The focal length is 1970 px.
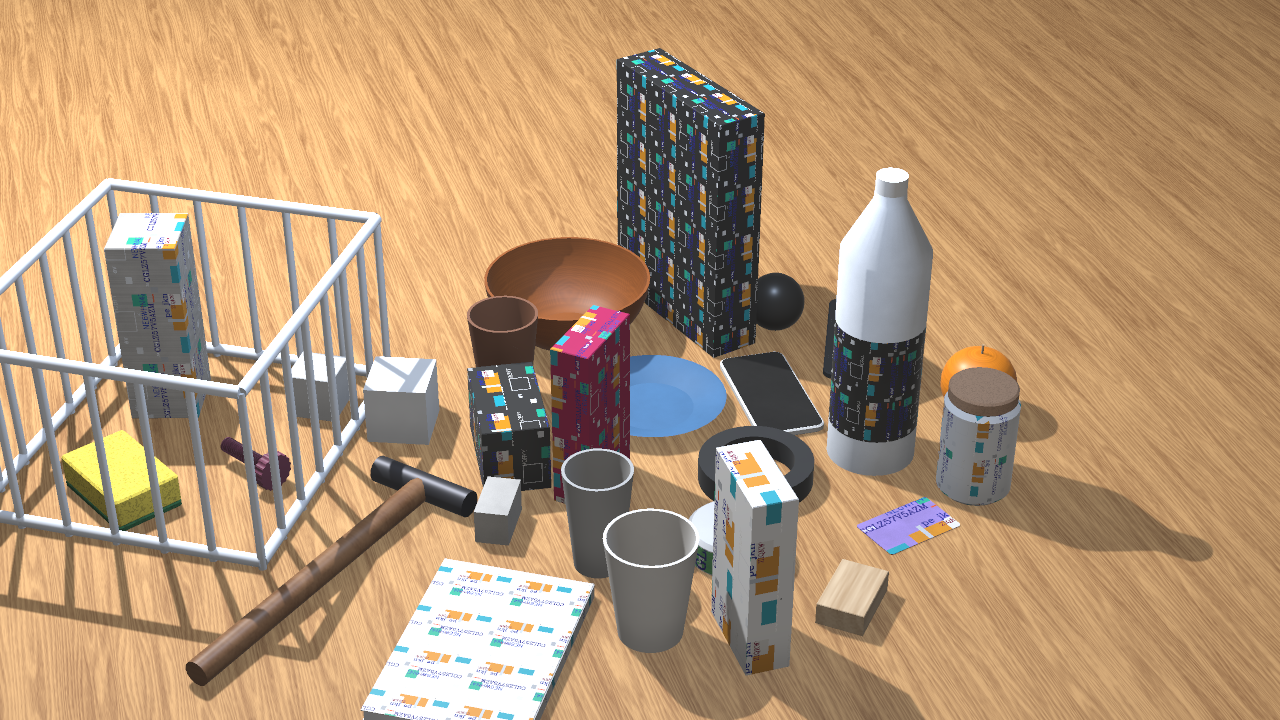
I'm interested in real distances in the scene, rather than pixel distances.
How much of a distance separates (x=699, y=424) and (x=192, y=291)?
20.99 inches

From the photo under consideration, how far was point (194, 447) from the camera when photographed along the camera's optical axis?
176.0 centimetres

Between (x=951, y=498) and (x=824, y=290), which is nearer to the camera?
(x=951, y=498)

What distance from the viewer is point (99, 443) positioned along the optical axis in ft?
5.866

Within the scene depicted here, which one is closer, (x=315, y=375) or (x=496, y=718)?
(x=496, y=718)

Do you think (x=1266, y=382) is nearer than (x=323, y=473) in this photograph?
No

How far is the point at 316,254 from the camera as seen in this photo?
2.319 m

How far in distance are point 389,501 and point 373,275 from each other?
1.563ft

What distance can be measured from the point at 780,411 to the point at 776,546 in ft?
1.349

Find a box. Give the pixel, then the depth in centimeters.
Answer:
[691,197], 206.8 centimeters

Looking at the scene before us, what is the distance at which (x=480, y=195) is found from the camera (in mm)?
2445

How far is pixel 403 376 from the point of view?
1.982 m

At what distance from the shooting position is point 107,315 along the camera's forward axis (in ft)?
6.818

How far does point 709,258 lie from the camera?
207.3 cm

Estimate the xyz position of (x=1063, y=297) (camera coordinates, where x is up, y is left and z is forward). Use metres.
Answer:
(0.071, -0.482, 2.240)

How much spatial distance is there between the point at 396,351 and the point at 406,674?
0.542m

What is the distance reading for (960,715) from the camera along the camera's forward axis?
1659 mm

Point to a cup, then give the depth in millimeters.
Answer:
(650, 589), 1674 millimeters

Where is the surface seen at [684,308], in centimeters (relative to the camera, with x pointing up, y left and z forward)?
(5.6, -4.9, 215.1)
